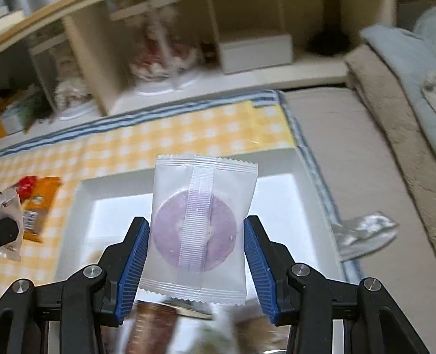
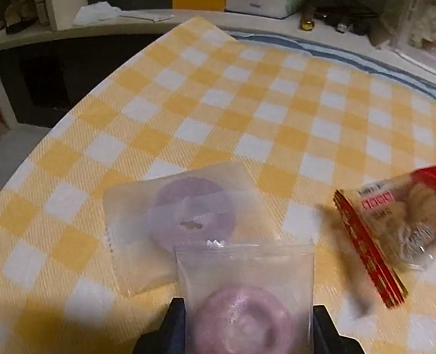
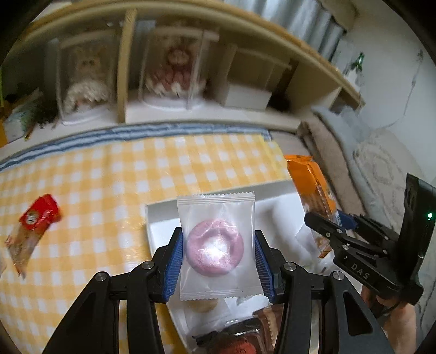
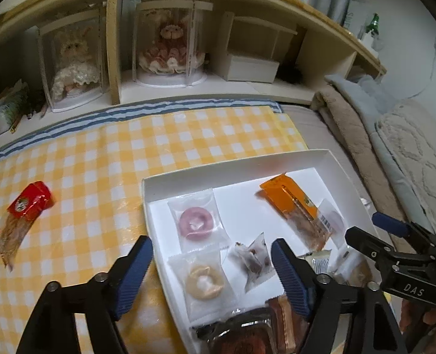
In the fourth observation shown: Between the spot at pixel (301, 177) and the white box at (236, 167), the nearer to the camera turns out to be the white box at (236, 167).
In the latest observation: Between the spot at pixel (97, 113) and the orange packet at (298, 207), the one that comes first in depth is the orange packet at (298, 207).
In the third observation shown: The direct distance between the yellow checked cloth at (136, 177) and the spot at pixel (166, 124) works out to 14cm.
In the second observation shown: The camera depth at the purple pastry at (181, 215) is 12cm.
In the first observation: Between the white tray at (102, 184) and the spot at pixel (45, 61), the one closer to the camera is the white tray at (102, 184).
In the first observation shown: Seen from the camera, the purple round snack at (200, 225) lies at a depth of 10cm.
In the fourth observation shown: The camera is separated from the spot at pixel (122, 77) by 38cm.
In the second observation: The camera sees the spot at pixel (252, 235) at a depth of 11cm.
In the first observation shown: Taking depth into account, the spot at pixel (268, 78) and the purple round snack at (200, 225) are 47cm apart.
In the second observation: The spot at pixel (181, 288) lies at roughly 10cm from the camera.
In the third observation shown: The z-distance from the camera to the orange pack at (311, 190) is 18cm.
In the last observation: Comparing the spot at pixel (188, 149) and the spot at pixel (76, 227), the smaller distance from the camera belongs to the spot at pixel (76, 227).
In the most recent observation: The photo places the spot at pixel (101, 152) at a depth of 24cm.
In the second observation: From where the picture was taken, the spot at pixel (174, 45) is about 20cm away.
